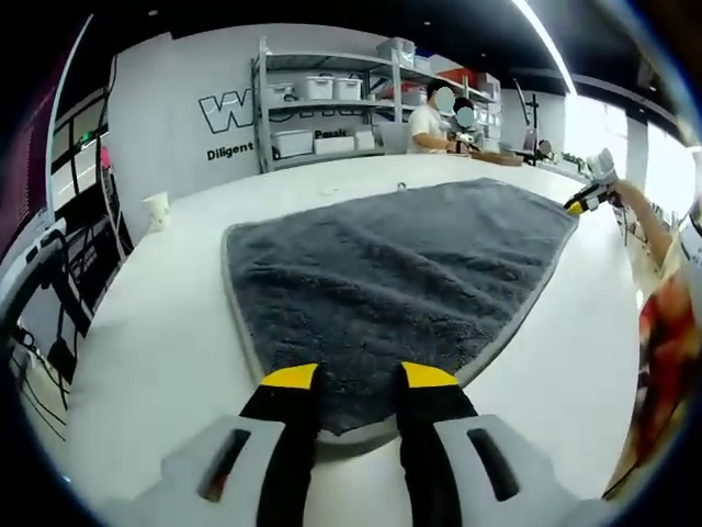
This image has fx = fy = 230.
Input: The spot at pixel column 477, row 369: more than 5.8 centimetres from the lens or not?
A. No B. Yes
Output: B
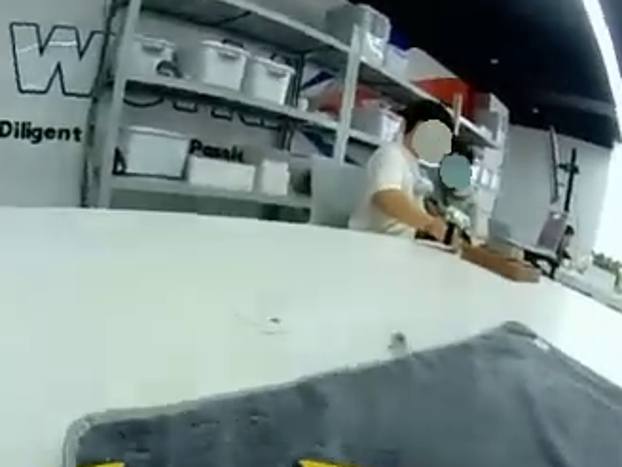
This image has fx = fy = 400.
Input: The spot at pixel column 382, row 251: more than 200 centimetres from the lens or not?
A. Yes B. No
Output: B
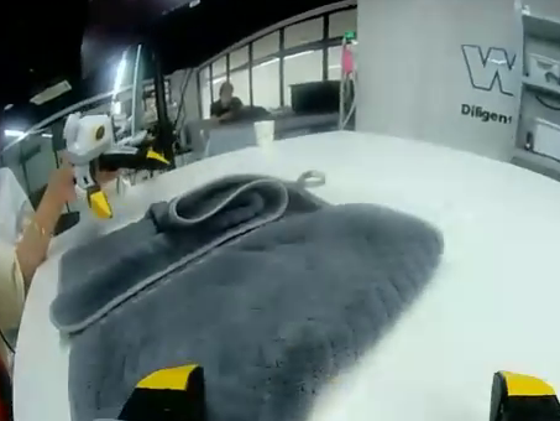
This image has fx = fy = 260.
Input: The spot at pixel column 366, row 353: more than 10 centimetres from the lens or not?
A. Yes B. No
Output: A
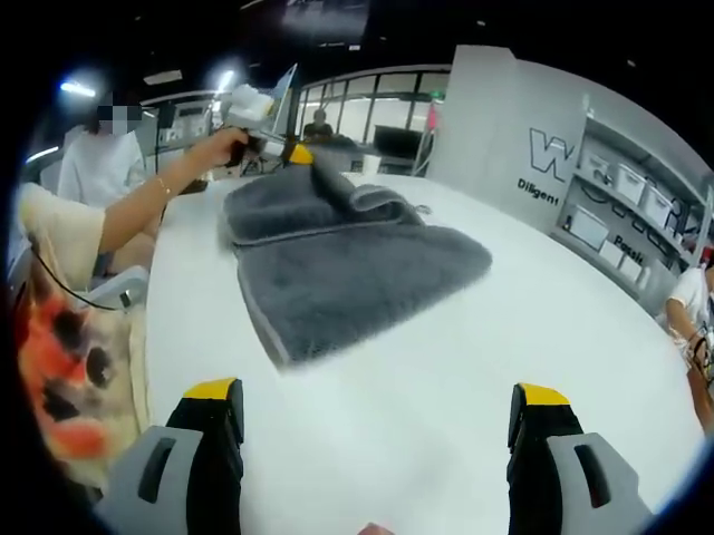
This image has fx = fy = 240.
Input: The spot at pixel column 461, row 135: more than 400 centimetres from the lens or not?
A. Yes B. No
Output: B
